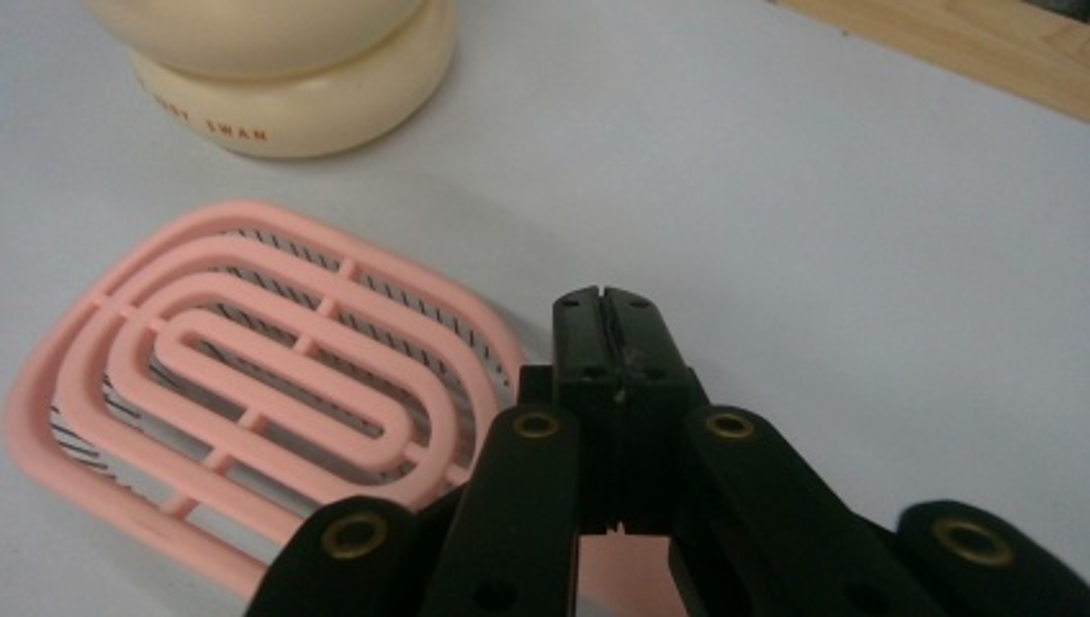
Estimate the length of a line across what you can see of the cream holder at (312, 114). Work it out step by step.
Actual size ≈ 8.2 cm
Edges: (174, 113), (447, 64)
Size in pixels = √((447 − 174)² + (113 − 64)²) = 277 px
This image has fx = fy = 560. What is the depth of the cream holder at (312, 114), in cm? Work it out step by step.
Distance = focal length × actual size / size in pixels = 560 × 8.2 / 277 = 16.6 cm
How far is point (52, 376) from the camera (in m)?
0.121
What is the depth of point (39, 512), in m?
0.135
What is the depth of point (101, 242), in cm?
16.6
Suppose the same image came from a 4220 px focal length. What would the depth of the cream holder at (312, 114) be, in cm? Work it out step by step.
Distance = focal length × actual size / size in pixels = 4220 × 8.2 / 277 = 124.9 cm
